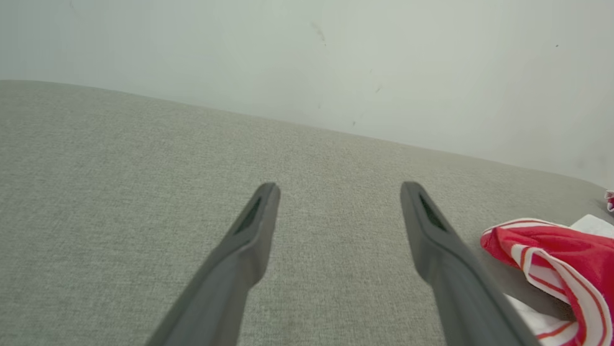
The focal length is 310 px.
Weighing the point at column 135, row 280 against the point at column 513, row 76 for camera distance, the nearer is the point at column 135, row 280.
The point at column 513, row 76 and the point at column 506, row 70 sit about 0.028 metres from each other.
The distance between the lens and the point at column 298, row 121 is 0.696 metres.
